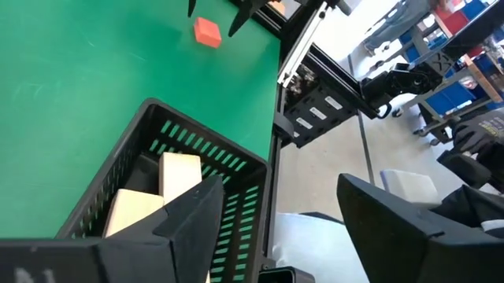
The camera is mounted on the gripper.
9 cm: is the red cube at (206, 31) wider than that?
No
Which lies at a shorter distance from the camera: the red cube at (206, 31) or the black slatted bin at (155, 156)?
black slatted bin
